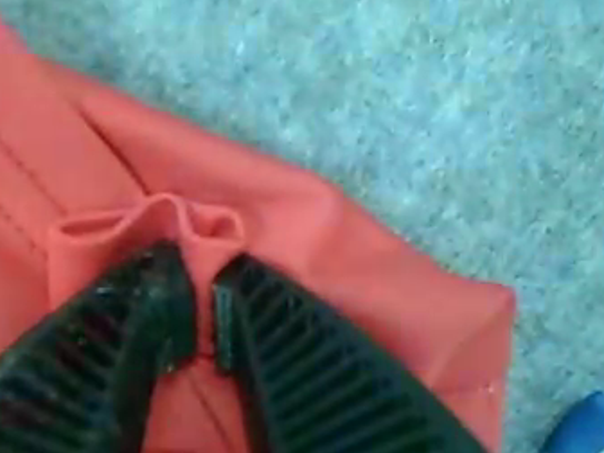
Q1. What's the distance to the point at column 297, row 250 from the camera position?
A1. 0.121 metres

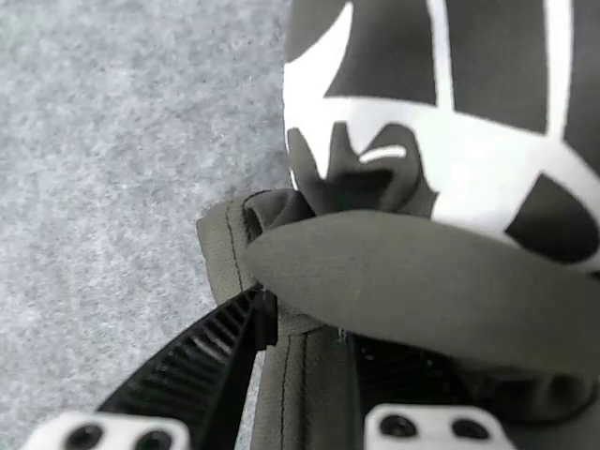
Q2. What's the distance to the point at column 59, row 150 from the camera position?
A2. 0.141 metres

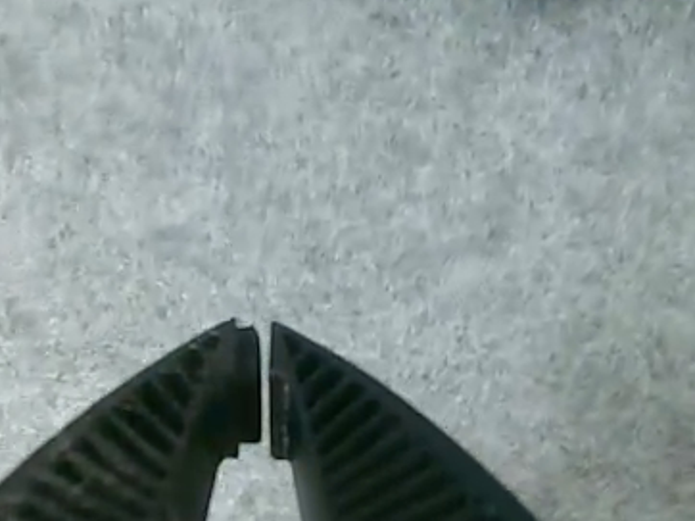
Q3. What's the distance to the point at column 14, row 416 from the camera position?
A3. 0.223 metres

